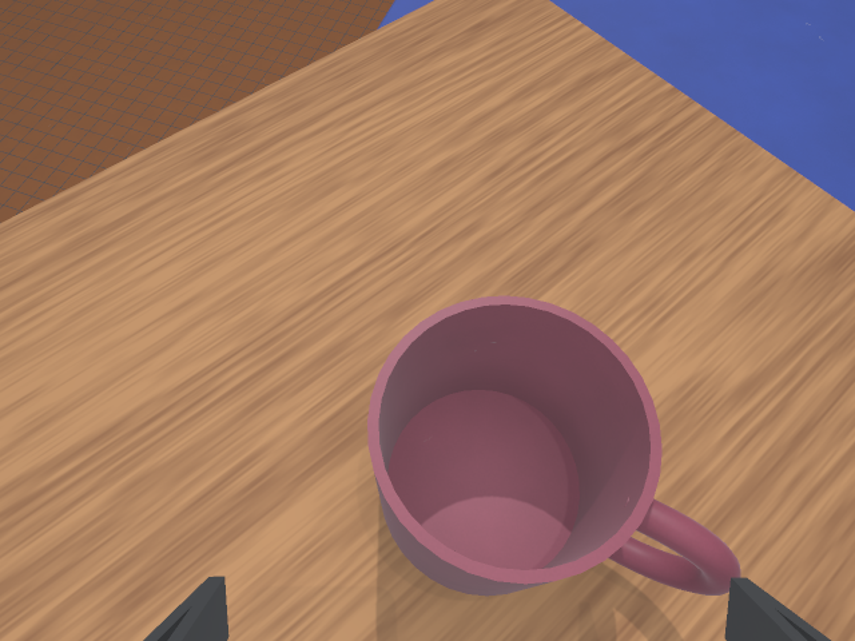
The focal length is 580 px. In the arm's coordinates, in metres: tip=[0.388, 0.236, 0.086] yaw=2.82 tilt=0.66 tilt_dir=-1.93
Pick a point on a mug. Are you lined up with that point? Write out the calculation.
Mug: pixel (527, 454)
Going straight down, the gripper lands at: (449, 612)
Error right in the image ~ 0.031 m
Error up in the image ~ 0.056 m
Image right, in the arm's axes = (cos(yaw), sin(yaw)) = (cos(2.82), sin(2.82)) = (-0.949, 0.316)
Image up, in the arm's axes = (-sin(yaw), cos(yaw)) = (-0.316, -0.949)
Move = error right * image right + error up * image up = 0.031 * (-0.949, 0.316) + 0.056 * (-0.316, -0.949) = (-0.047, -0.043) m
Target = tip + move = (0.388, 0.236) + (-0.047, -0.043) = (0.341, 0.193) m
Distance to move = sqrt((-0.047)**2 + (-0.043)**2) = 0.064 m
Lined up (within 0.02 m)? 0.064 >= 0.02, so no
